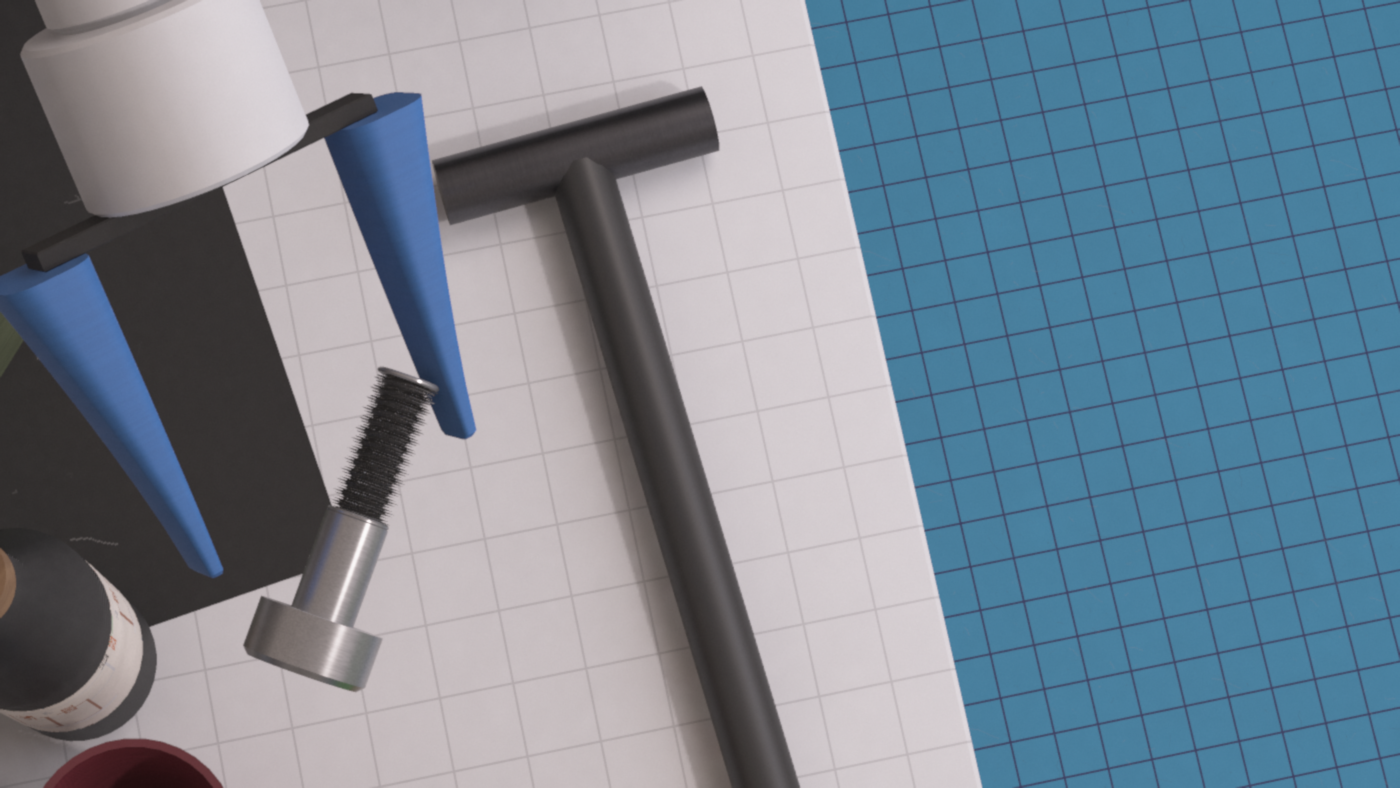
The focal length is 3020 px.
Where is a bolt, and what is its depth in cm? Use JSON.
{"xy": [345, 551], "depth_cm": 88.1}
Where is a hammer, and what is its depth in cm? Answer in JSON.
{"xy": [644, 382], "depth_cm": 115.7}
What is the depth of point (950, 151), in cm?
210.1
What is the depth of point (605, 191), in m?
1.17
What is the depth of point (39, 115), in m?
1.19
